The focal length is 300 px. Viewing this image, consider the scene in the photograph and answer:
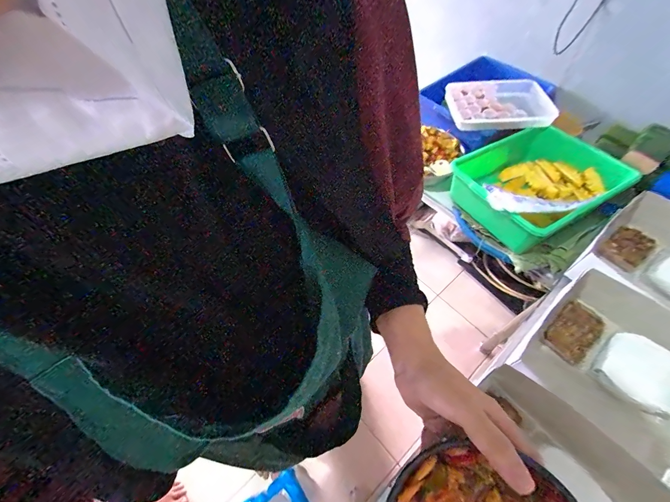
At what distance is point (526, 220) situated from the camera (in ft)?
2.234

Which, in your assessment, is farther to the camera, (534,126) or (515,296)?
(515,296)

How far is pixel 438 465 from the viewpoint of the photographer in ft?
0.825

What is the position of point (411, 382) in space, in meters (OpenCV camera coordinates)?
(0.072, 0.123, 0.281)

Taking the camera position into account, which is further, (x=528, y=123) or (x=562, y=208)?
(x=528, y=123)

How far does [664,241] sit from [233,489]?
1358 mm

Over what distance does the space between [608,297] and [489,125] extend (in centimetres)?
62.2

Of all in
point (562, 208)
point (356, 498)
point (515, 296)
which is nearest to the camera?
point (562, 208)

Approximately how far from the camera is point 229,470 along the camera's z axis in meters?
1.075

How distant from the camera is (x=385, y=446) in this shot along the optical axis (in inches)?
40.33

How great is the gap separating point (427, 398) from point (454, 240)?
3.841 feet

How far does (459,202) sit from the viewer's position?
85.6 centimetres

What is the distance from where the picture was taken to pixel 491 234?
81.9 cm

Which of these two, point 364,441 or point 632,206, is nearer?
point 632,206

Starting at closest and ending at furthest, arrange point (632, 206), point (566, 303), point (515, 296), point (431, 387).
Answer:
point (431, 387)
point (566, 303)
point (632, 206)
point (515, 296)

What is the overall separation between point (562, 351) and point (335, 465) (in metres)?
0.874

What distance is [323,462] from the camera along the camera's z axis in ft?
3.376

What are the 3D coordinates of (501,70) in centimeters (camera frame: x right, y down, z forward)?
(58.6, -63.6, 105.8)

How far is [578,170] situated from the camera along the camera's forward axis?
2.769ft

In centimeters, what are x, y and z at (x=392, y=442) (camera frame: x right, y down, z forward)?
(19.5, 65.4, 102.5)

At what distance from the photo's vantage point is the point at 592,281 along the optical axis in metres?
0.451

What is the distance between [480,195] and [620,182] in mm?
354

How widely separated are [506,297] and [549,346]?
2.909ft
